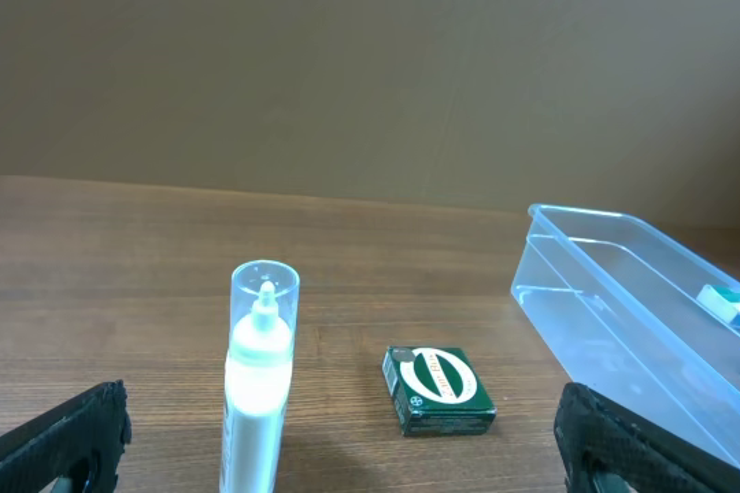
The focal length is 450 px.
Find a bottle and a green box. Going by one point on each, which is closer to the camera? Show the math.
Bottle: pixel (259, 384), depth ≈ 18.1 cm
Green box: pixel (436, 388), depth ≈ 31.0 cm
Compare the depths: 18.1 < 31.0
Closer: bottle
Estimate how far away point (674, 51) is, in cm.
60.8
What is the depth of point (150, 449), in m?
0.264
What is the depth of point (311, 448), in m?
0.283
